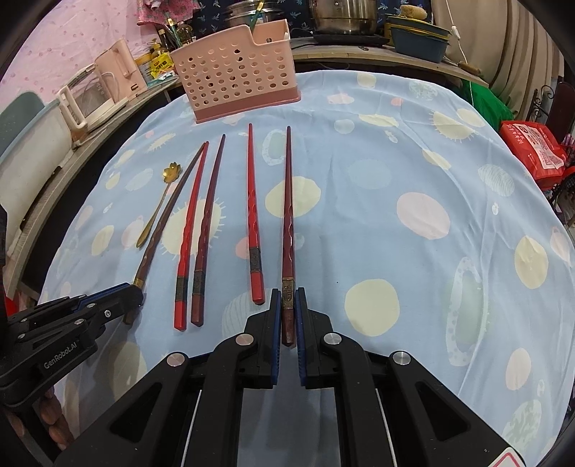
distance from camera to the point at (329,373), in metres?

0.062

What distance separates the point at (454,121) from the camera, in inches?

7.9

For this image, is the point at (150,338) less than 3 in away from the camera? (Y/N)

N

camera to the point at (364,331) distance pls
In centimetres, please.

11.6

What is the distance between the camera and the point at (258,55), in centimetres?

23.6

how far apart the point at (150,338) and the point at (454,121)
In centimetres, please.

40.0

